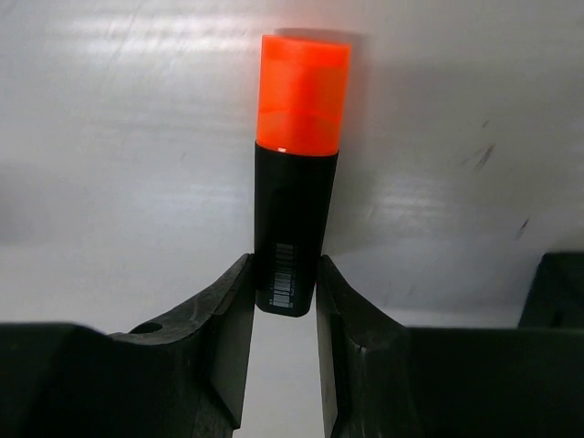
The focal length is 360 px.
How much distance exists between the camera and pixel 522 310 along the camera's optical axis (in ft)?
0.526

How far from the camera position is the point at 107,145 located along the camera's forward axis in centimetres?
13.5

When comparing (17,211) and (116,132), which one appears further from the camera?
(17,211)

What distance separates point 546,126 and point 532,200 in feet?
0.093

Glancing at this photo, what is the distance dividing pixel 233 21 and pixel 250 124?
32mm

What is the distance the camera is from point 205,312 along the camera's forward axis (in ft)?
0.282

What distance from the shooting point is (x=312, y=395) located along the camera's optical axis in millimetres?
209

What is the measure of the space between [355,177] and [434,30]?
5.3cm

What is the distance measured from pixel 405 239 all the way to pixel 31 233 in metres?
0.166

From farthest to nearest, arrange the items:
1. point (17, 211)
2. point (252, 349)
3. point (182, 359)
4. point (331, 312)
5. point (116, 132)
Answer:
1. point (252, 349)
2. point (17, 211)
3. point (116, 132)
4. point (331, 312)
5. point (182, 359)

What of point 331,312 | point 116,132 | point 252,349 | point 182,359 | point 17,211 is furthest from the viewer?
point 252,349

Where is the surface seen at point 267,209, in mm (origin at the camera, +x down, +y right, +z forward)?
(-2, -11, 123)

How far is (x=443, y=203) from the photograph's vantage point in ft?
0.445

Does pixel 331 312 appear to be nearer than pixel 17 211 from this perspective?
Yes

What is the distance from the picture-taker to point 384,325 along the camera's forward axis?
0.252ft

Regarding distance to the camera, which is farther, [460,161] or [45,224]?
[45,224]

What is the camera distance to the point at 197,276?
0.166 meters

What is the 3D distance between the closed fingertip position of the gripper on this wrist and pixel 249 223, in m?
0.022

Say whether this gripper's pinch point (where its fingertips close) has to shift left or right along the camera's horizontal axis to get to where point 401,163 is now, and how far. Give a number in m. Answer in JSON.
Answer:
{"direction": "right", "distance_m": 0.043}

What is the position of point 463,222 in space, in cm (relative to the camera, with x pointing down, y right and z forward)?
(0.2, 6.4, 13.9)

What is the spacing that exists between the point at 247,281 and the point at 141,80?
0.077 meters

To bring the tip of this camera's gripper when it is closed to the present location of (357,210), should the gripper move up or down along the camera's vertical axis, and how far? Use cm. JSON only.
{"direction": "up", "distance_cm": 2.1}

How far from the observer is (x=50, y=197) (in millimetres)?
150

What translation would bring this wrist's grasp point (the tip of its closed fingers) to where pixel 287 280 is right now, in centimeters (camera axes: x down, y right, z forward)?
(0.5, 0.1, -1.2)

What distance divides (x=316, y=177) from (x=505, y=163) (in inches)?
2.68

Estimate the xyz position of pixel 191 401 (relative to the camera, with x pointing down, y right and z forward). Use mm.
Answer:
(33, -19, 63)

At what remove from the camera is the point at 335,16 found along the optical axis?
10.6 centimetres
